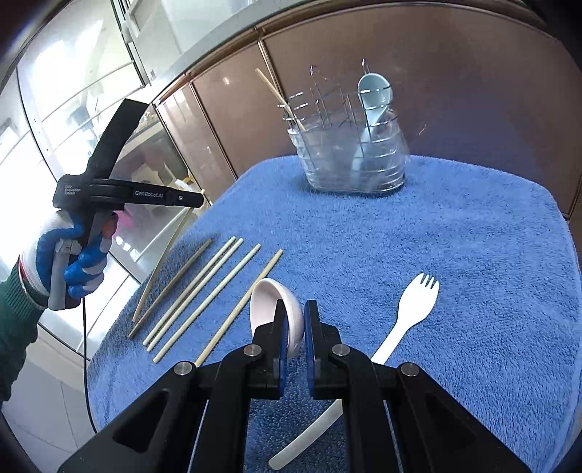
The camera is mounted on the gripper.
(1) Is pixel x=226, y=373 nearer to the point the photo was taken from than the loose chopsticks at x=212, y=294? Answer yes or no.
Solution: yes
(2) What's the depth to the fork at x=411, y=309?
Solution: approx. 15.3 cm
